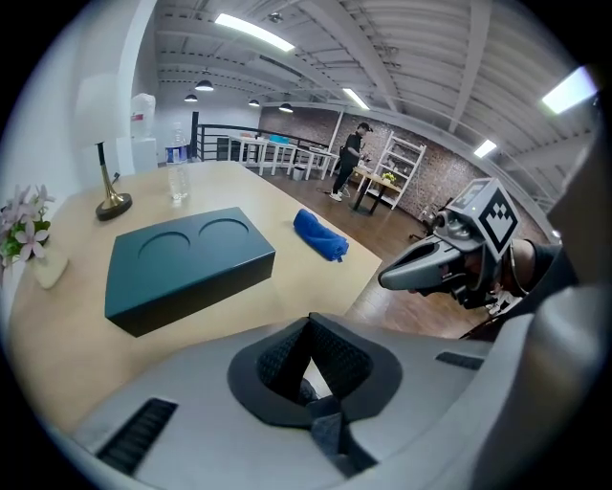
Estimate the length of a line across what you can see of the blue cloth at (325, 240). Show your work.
Real size: about 15.4 cm
Opposite edges: (295, 218), (343, 254)
Apparent size = sqrt((343 - 295)^2 + (254 - 218)^2) = 60 px
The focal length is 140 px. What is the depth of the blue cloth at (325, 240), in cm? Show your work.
Distance = focal length * real size / apparent size = 140 * 15.4 / 60 = 35.9 cm
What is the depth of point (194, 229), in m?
0.199
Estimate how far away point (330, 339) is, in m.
0.075
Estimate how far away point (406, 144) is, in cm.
309.4
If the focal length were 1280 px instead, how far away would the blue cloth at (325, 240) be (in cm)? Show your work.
Distance = focal length * real size / apparent size = 1280 * 15.4 / 60 = 328.5 cm
